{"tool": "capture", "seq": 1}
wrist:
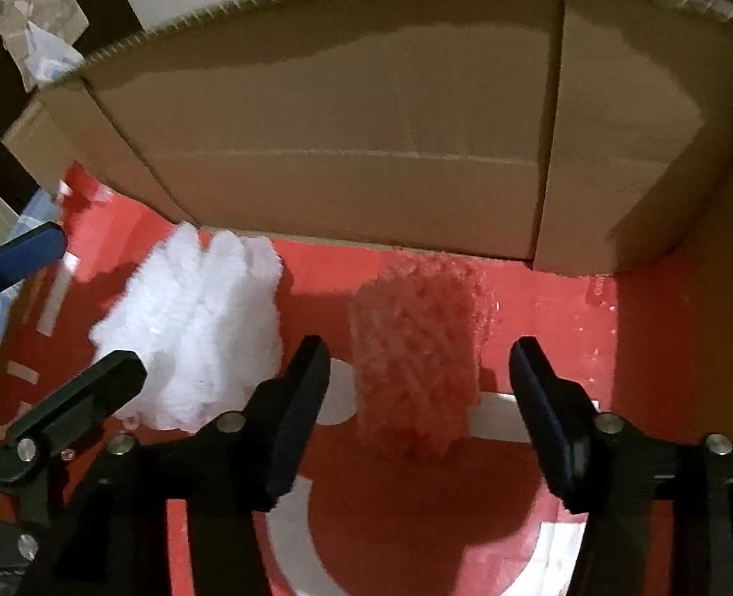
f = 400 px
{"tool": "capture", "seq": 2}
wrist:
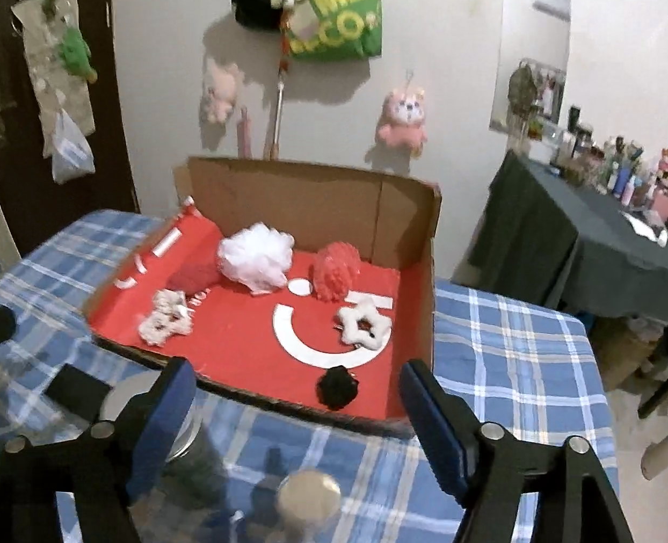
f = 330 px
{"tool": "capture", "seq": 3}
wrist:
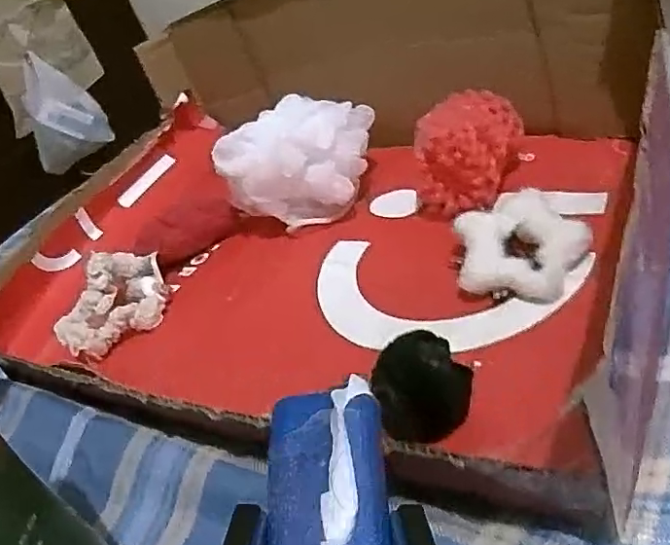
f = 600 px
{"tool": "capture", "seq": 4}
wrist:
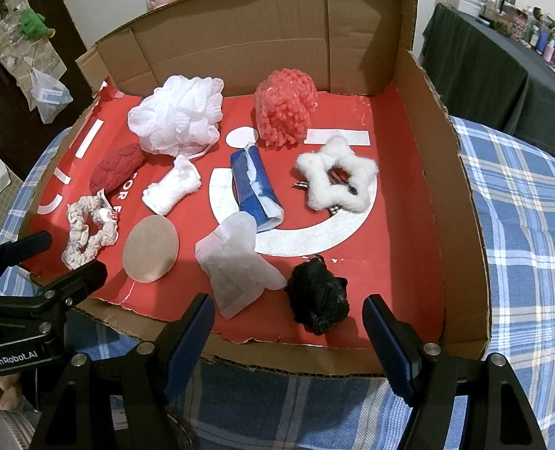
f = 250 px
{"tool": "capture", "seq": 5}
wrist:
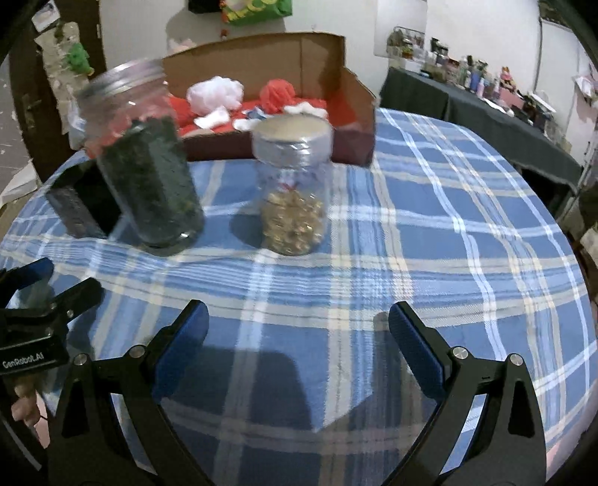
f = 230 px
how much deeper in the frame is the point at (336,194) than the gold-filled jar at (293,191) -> 2.8in.
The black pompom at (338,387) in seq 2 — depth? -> 11.2in.
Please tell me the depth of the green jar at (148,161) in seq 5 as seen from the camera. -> 4.0in.
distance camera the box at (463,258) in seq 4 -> 3.7in.
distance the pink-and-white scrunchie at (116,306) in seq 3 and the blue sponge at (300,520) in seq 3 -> 10.3in.
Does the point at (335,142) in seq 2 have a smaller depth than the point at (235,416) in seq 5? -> Nope.
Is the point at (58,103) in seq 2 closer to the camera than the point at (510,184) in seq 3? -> Nope.
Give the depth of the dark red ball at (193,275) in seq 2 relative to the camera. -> 15.3in.
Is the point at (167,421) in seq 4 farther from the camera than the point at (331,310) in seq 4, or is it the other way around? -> The point at (331,310) in seq 4.
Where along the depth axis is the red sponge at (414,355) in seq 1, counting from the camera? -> 5.1in.
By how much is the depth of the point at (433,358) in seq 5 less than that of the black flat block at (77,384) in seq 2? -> 5.7in.
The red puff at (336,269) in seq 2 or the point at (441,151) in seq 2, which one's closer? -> The red puff at (336,269) in seq 2.
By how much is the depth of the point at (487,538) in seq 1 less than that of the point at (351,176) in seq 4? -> 1.7in.
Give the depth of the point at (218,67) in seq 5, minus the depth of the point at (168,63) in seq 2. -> -32.9in.
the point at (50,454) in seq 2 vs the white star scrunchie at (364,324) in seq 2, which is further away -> The white star scrunchie at (364,324) in seq 2.
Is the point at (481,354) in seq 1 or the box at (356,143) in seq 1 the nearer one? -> The box at (356,143) in seq 1.
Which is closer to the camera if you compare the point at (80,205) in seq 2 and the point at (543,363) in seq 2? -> The point at (543,363) in seq 2.
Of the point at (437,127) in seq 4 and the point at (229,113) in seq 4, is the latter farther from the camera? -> Yep.
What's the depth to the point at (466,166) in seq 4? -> 7.3in.
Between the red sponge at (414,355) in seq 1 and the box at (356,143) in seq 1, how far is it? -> 3.1in.
